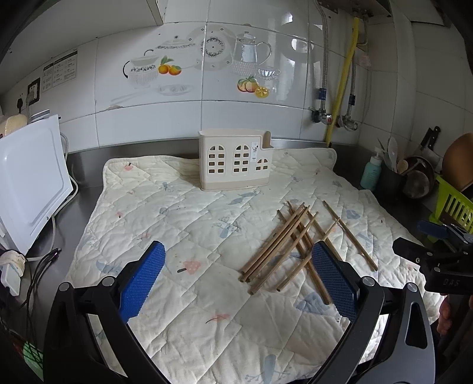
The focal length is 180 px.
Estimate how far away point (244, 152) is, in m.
0.435
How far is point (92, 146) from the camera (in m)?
0.419
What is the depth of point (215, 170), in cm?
43.9
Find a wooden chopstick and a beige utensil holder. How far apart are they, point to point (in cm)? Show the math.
Wooden chopstick: at (352, 237), depth ≈ 31.4 cm
Beige utensil holder: at (235, 157), depth ≈ 43.5 cm
Offset in the image plane ≈ 29.9 cm
Depth offset = 43.5 - 31.4 = 12.1 cm
Total distance = √(offset in the image plane² + depth offset²) = √(29.9² + 12.1²) = 32.3 cm
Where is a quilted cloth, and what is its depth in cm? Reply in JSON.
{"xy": [199, 324], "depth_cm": 17.2}
